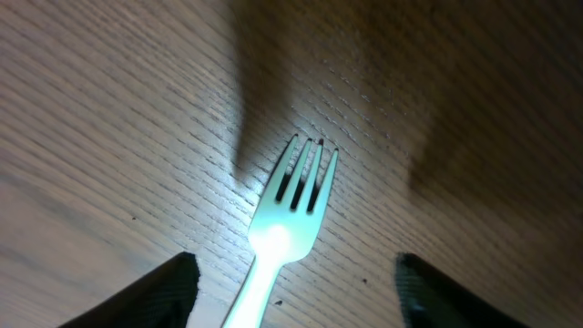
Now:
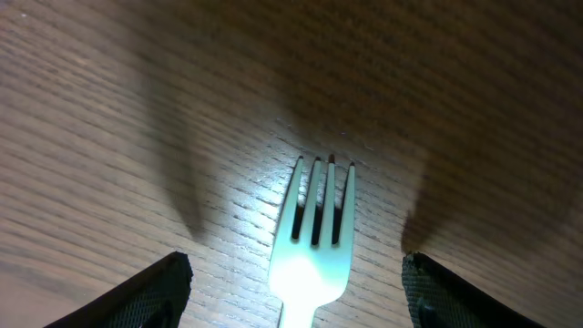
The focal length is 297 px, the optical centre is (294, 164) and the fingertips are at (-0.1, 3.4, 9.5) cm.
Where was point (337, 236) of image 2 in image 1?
[312, 206]
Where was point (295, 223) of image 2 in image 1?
[280, 188]
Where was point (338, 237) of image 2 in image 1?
[313, 206]
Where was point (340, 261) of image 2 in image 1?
[309, 228]
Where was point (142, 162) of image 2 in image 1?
[163, 113]
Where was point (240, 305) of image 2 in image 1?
[218, 254]
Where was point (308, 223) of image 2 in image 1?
[291, 190]
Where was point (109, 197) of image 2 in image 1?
[126, 137]
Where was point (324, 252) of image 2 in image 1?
[300, 216]
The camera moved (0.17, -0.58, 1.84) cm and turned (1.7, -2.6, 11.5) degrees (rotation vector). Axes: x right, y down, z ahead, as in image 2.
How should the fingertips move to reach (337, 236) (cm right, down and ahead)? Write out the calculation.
In image 1: (312, 206)
Lens distortion: small
Corrected for the turn = (312, 206) rotated by (-1.7, 2.6, -11.5) degrees = (335, 209)
Shift in y = 209 - 236 = -27 px
Pixels from centre = 209 - 164 = 45 px
Depth = (focal length · move down - pixels from centre · move ahead) / shift = (297 · (-0.58) - 45 · 1.84) / (-27) = (-172.26 - 82.8) / (-27) = -255.06 / (-27) = 9.4 cm
Right of the camera = (x - centre x) · depth / focal length = (337 - 294) · 9.4 / 297 = 1.4 cm
Down from the camera = (y - centre y) · depth / focal length = (236 - 164) · 9.4 / 297 = 2.3 cm
From the fingertips = (right, down, depth) - fingertips = (1.4, 2.3, 9.4) - (-0.1, 3.4, 9.5) = (1.5, -1.1, -0.1) cm
Between the fingers? maybe
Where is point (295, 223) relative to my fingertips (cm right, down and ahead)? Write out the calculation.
In image 1: (280, 188)
Lens distortion: small
Corrected for the turn = (280, 188) rotated by (-1.7, 2.6, -11.5) degrees = (299, 198)
Shift in y = 198 - 223 = -25 px
Pixels from centre = 198 - 164 = 34 px
Depth = (focal length · move down - pixels from centre · move ahead) / shift = (297 · (-0.58) - 34 · 1.84) / (-25) = (-172.26 - 62.56) / (-25) = -234.82 / (-25) = 9.4 cm
Right of the camera = (x - centre x) · depth / focal length = (295 - 294) · 9.4 / 297 = 0.0 cm
Down from the camera = (y - centre y) · depth / focal length = (223 - 164) · 9.4 / 297 = 1.9 cm
From the fingertips = (right, down, depth) - fingertips = (0.0, 1.9, 9.4) - (-0.1, 3.4, 9.5) = (0.1, -1.5, -0.1) cm
Between the fingers? maybe
